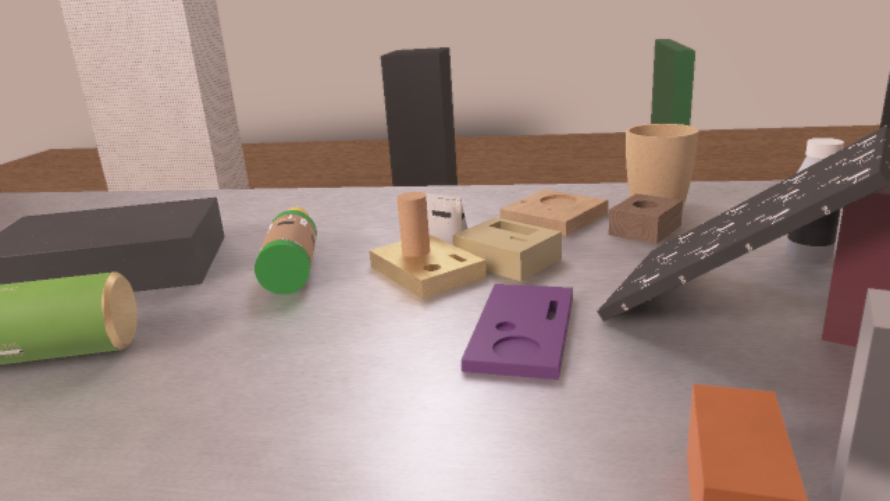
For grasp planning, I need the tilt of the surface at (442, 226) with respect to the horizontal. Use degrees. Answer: 90°.
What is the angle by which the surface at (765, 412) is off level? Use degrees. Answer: 0°.
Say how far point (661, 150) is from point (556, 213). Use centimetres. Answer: 13.9 cm.
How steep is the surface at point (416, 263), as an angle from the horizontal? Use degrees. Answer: 1°.
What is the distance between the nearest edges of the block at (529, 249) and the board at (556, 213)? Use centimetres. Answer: 5.9 cm.
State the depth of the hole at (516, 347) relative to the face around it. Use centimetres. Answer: 0.3 cm.
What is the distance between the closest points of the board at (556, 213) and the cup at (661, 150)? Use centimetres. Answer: 3.0 cm.
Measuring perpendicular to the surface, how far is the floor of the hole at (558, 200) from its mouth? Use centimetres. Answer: 0.5 cm.
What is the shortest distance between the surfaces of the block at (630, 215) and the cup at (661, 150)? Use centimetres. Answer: 1.1 cm.
